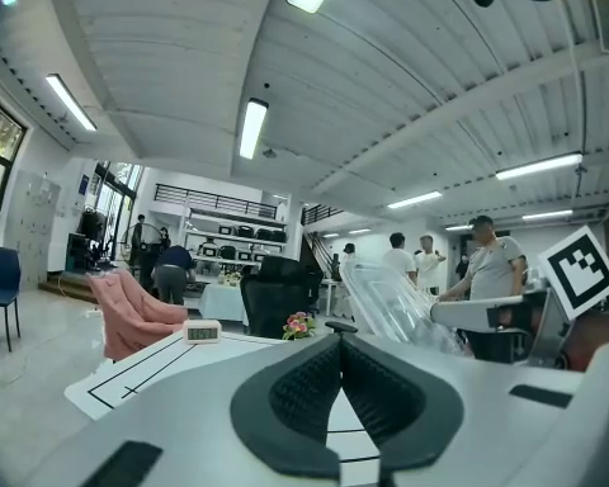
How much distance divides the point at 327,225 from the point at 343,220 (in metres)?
0.528

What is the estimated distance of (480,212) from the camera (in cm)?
358.9

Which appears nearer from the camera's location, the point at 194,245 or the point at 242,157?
the point at 242,157

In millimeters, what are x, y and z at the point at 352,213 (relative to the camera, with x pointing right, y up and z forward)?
(1290, 830, 5090)

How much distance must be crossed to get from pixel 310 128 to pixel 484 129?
2251 mm

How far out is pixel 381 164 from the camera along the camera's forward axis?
9.478 feet

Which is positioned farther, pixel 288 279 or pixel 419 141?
pixel 419 141

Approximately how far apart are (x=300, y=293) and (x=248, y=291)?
0.362 metres

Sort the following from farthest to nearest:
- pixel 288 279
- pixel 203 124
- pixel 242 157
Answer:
pixel 242 157
pixel 203 124
pixel 288 279

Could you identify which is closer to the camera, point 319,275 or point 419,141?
point 419,141

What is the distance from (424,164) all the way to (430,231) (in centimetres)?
210.0

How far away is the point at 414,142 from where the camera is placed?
7.162 ft

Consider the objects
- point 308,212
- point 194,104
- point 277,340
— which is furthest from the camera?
point 308,212

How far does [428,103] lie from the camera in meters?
1.497

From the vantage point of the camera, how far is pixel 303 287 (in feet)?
4.505

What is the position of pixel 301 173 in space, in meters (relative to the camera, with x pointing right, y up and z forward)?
(-0.087, 1.394, 3.695)

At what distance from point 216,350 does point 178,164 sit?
3920 millimetres

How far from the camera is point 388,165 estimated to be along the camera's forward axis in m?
2.892

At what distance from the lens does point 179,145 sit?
2.845 m

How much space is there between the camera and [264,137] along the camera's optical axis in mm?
2650

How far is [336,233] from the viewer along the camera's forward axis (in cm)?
563.1

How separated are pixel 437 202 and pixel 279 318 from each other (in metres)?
4.386

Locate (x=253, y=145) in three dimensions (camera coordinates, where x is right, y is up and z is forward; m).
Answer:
(-0.668, 1.215, 2.258)
